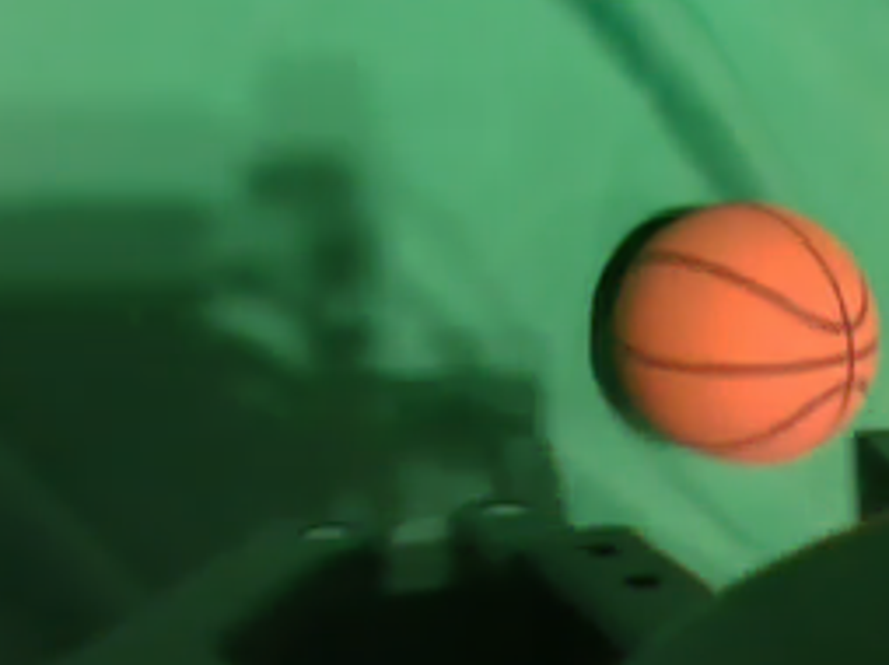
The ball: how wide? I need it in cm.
5.8cm
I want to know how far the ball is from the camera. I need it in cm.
34.9cm
